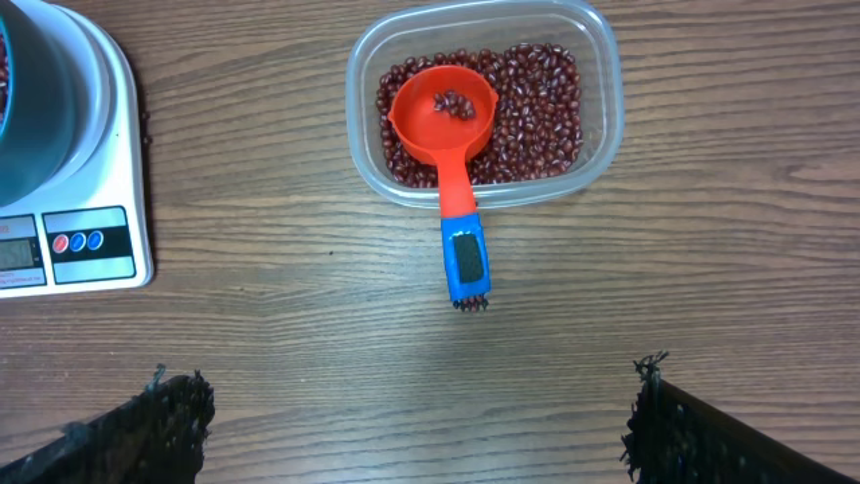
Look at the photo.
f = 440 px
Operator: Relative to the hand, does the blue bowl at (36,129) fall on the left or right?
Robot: left
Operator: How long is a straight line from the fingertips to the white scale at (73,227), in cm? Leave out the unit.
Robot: 35.7
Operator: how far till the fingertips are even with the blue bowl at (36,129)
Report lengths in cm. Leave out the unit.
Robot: 19.5
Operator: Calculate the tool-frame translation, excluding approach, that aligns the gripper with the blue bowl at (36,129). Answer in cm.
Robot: 23.9 to the left and 2.3 up
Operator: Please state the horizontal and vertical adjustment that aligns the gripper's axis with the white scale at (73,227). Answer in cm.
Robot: 26.9 to the left and 5.7 down
